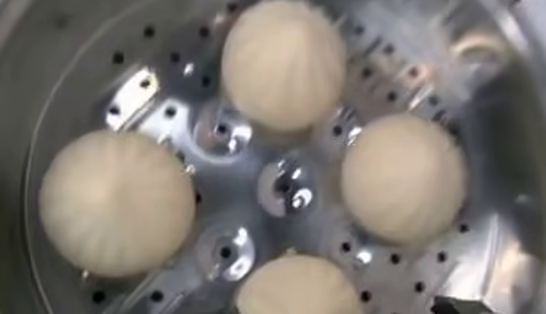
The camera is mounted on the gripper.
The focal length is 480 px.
Operator: Checking: how far is the spot at 279,297 from the spot at 436,178?
a. 10.3 cm
b. 21.0 cm
c. 5.1 cm
Robot: a.
Operator: Out of the spot at 199,141 and the spot at 138,223, which one is the farther away?
a. the spot at 138,223
b. the spot at 199,141
Robot: b.
Operator: How far does the camera sit from the baozi at 298,306?
a. 106.3 cm
b. 23.3 cm
c. 49.8 cm
d. 10.9 cm
Robot: b.
Operator: Is the spot at 67,69 located more distant from the camera compared to the spot at 279,297?
a. No
b. Yes
Robot: b.
